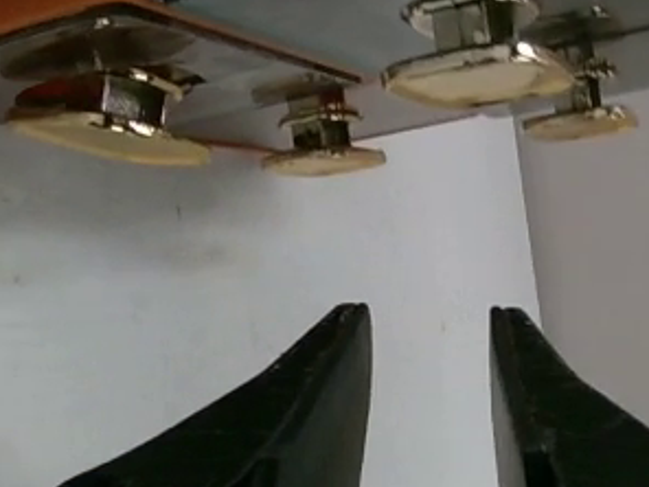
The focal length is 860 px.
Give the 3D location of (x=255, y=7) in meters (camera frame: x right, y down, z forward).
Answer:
(-0.010, -0.036, 0.133)

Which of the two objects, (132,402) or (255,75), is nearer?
(255,75)

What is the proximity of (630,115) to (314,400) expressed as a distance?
0.458 feet

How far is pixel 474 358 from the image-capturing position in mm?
446

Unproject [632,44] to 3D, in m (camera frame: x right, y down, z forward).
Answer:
(0.070, -0.045, 0.187)

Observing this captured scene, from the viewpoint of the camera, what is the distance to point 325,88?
7.71 inches

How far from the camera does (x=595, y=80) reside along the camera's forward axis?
0.661ft

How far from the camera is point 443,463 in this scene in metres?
0.389

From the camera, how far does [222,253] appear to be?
26.7 centimetres

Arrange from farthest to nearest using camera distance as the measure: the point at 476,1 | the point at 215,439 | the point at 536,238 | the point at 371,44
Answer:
the point at 536,238, the point at 371,44, the point at 476,1, the point at 215,439

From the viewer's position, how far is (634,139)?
557 mm

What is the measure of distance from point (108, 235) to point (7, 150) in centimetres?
3.4

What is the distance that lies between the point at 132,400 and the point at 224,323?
0.147 ft

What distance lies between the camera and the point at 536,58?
12.6cm

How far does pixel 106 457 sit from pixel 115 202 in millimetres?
63

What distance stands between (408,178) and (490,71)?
0.898 feet

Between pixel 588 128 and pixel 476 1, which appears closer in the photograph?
pixel 476 1

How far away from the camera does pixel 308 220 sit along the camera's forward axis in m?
0.316

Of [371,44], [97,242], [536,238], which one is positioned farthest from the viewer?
[536,238]

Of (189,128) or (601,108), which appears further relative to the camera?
(189,128)

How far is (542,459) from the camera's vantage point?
0.079 m

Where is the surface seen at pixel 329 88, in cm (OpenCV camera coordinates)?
(0.2, -3.5, 19.6)

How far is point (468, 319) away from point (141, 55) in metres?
0.322
